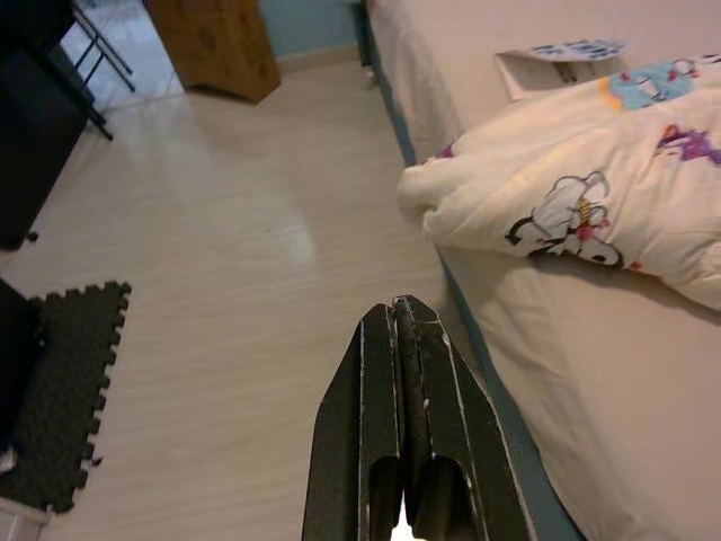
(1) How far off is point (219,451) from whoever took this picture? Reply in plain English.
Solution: Close to 88.9cm.
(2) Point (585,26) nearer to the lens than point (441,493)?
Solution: No.
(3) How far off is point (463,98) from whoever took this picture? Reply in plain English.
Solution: 78.0cm or so.
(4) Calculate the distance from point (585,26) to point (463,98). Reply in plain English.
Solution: roughly 33.5cm
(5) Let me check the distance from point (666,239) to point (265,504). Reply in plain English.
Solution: 74.8cm or so.
